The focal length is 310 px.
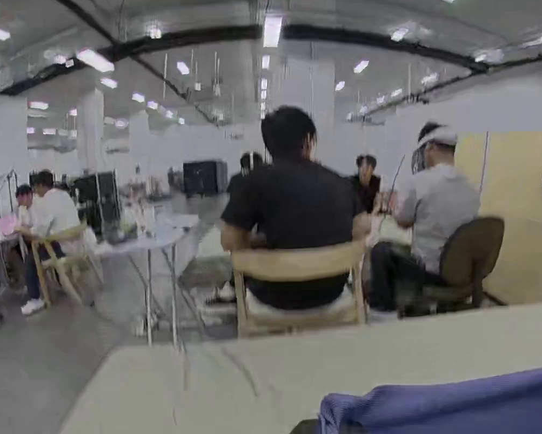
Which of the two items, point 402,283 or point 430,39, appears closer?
point 402,283

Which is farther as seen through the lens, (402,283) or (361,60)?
(361,60)

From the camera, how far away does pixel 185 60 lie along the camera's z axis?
7003mm

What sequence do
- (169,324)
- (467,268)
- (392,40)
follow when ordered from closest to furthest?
(467,268)
(169,324)
(392,40)

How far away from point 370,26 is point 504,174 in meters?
5.532

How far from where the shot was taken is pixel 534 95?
16.338 ft

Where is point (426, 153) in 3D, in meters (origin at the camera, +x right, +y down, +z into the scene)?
(0.799, -0.372, 1.493)

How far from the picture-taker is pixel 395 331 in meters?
0.877

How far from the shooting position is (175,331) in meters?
1.612

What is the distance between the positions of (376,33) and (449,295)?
5969 mm

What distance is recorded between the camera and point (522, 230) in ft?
5.442

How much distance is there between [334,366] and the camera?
0.734 metres

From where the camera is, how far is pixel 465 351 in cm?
71.3

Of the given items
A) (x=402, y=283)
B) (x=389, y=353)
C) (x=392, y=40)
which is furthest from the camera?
(x=392, y=40)

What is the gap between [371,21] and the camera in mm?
5812

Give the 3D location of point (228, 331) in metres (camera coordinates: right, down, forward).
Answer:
(-0.303, 0.738, 1.943)

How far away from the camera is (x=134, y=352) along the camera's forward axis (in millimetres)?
876

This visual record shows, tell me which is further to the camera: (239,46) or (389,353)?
(239,46)

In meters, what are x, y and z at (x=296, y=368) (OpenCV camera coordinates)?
(0.057, 0.399, 0.743)

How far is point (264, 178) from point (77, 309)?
2.385m

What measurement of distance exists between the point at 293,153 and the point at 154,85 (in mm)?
7324

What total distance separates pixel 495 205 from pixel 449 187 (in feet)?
3.474

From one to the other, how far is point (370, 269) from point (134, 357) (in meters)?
1.513
